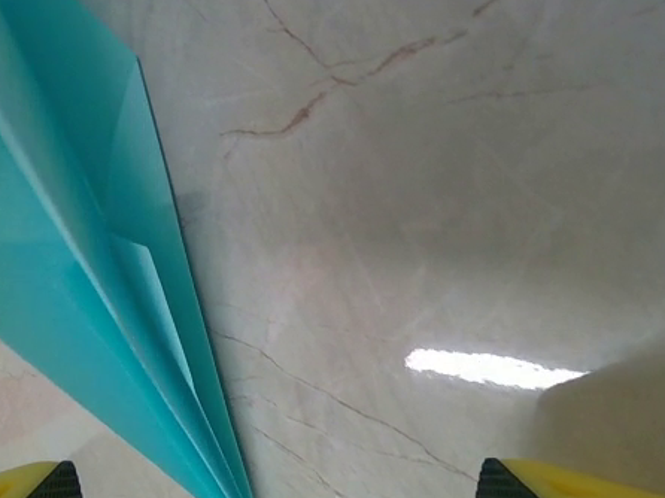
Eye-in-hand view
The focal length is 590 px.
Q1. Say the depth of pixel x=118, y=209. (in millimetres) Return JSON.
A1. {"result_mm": 146}

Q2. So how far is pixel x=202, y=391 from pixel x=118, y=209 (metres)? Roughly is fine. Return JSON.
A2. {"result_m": 0.05}

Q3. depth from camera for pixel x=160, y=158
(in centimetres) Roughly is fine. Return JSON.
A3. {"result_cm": 14}

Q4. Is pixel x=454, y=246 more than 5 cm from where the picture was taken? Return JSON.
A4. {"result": true}

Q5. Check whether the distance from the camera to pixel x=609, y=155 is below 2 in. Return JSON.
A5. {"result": false}

